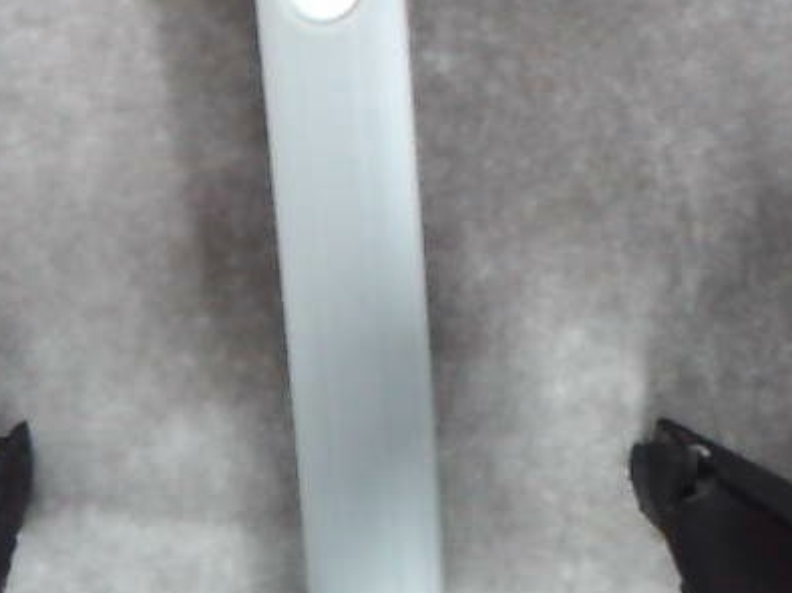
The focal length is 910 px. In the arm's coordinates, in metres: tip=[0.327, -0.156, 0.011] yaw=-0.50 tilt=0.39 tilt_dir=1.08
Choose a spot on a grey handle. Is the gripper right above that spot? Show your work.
Grey handle: at (348, 290)
Spot straight below the gripper: (342, 455)
Gap right in the image ≈ 0.000 m
Gap up in the image ≈ 0.024 m
Image right, in the arm's axes = (cos(yaw), sin(yaw)) = (cos(-0.50), sin(-0.50)) = (0.878, -0.479)
Image up, in the arm's axes = (-sin(yaw), cos(yaw)) = (0.479, 0.878)
Move = gap right · image right + gap up · image up = 0.000 · (0.878, -0.479) + 0.024 · (0.479, 0.878) = (0.011, 0.021) m
Goal = tip + move = (0.327, -0.156) + (0.011, 0.021) = (0.338, -0.135) m
Distance to move = √(0.011² + 0.021²) = 0.024 m
Lined up (within 0.02 m)? 0.024 ≥ 0.02, so no
